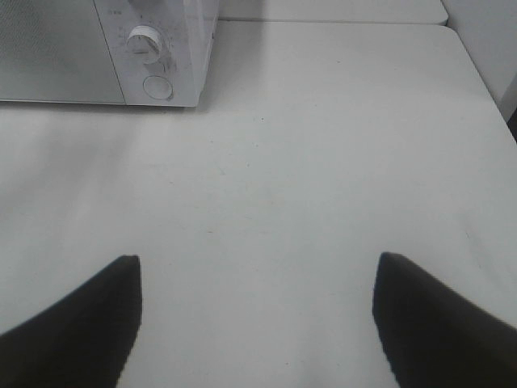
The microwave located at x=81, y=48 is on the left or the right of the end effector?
Left, I think.
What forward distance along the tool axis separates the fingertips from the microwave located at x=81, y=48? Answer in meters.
0.39 meters forward.
